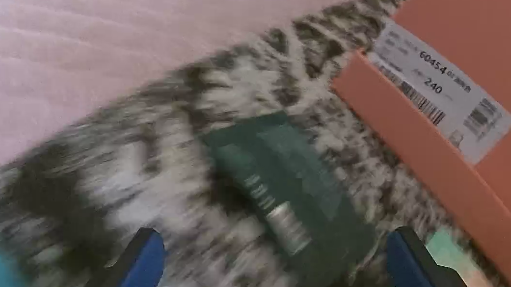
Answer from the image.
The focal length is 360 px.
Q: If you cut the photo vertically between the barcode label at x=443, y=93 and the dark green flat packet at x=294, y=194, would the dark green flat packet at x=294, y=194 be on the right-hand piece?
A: no
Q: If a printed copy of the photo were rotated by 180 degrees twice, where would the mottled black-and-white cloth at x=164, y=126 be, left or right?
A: left
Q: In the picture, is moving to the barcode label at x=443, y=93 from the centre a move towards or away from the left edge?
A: away from
